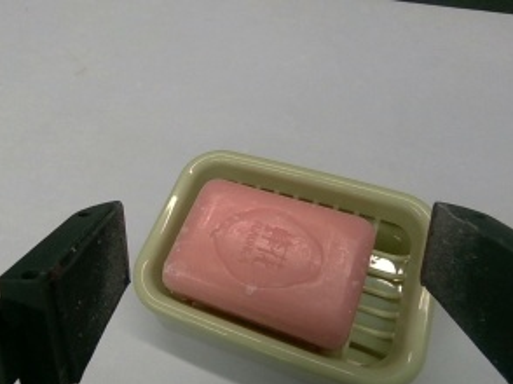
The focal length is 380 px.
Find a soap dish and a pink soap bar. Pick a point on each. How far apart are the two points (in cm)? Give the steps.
Soap dish: at (363, 370), depth ≈ 13.7 cm
Pink soap bar: at (267, 259), depth ≈ 14.7 cm
Offset in the image plane ≈ 5.2 cm
Depth offset = 14.7 - 13.7 = 1.0 cm
Straight-line distance = √(offset in the image plane² + depth offset²) = √(5.2² + 1.0²) = 5.3 cm
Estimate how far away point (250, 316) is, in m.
0.146
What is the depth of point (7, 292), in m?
0.063
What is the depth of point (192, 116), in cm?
24.6
